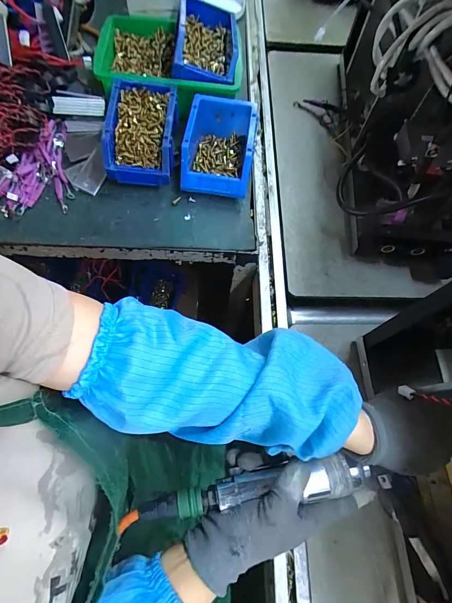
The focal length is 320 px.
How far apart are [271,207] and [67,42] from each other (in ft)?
1.621

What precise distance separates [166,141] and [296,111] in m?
0.359

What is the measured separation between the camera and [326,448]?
10.46 inches

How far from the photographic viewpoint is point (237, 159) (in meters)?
0.540

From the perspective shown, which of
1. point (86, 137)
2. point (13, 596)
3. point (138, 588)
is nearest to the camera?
point (13, 596)

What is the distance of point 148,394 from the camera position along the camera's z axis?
23.6cm

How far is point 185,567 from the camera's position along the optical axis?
0.287 metres

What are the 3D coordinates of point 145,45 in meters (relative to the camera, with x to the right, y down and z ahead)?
(-0.150, -0.476, 0.589)

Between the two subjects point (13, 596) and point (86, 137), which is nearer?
point (13, 596)

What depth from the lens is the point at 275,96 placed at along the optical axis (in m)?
0.721

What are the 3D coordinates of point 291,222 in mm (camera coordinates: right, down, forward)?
(116, -139, 558)

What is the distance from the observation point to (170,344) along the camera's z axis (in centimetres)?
24.4

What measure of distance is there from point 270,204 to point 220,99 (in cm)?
18.8

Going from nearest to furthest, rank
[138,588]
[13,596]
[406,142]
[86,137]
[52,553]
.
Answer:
1. [13,596]
2. [52,553]
3. [138,588]
4. [406,142]
5. [86,137]

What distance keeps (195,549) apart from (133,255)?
1.273 ft

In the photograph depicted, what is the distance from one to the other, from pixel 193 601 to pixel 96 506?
11.7 cm

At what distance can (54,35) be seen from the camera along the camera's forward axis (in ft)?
1.848

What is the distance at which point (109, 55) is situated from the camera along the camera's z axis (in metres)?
0.588

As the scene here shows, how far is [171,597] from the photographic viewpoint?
10.70 inches

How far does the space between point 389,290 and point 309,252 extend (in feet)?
0.463

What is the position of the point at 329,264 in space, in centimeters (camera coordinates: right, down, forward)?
(17.4, -6.2, 53.2)

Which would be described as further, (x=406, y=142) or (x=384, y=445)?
(x=406, y=142)
